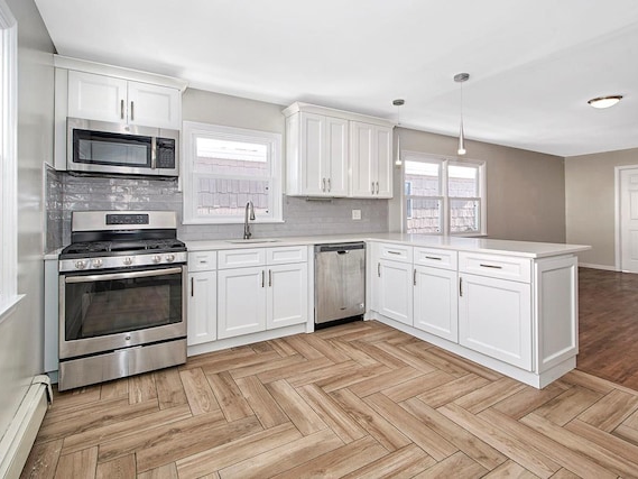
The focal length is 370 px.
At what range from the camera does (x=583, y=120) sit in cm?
464

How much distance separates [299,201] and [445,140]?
2.58 meters

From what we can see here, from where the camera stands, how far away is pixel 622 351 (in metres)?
2.89

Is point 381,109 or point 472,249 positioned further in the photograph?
point 381,109

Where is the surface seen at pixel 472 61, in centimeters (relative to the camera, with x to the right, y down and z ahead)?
(121, -141, 291)

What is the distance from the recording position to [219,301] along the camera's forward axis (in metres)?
2.99

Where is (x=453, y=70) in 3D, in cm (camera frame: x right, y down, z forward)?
(113, -142, 309)

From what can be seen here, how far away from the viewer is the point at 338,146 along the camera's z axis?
3897 millimetres

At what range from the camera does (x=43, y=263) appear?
235 cm

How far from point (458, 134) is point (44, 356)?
5241mm

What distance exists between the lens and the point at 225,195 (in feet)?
11.9

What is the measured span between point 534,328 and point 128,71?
3396 mm

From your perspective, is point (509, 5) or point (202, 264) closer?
point (509, 5)

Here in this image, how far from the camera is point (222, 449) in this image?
5.88 ft

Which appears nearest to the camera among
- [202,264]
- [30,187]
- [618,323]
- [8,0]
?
[8,0]

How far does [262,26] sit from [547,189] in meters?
6.48

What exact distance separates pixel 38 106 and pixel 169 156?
91 centimetres

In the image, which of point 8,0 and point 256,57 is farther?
point 256,57

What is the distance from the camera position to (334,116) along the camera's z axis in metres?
3.85

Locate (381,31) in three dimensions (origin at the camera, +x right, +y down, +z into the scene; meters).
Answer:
(0.42, -1.38, 2.46)

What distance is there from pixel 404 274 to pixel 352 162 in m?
1.38

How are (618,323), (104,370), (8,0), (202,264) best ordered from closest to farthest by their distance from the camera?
1. (8,0)
2. (104,370)
3. (202,264)
4. (618,323)

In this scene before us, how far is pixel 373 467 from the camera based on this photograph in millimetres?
1641
